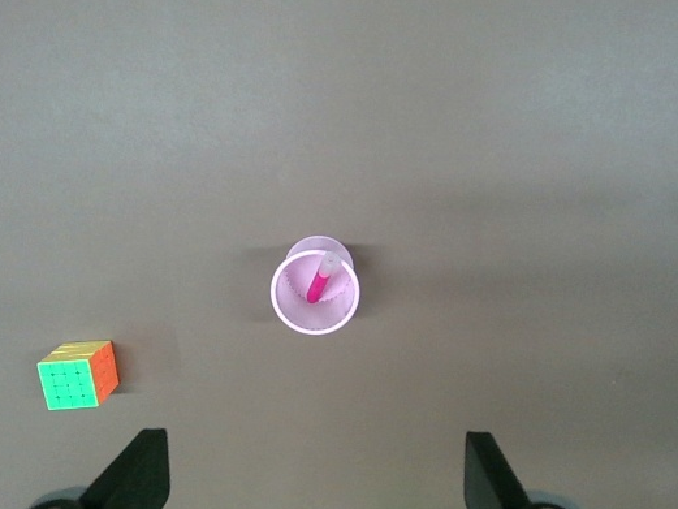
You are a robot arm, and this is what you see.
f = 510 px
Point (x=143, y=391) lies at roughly 25.3 inches from the camera.
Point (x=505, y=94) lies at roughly 22.2 inches from the camera.
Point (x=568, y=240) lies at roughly 23.7 inches from the camera.
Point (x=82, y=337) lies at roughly 24.6 inches from the camera.
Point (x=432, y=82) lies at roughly 22.1 inches from the camera.
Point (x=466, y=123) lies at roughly 22.5 inches from the camera.
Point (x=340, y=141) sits 22.7 inches from the camera.
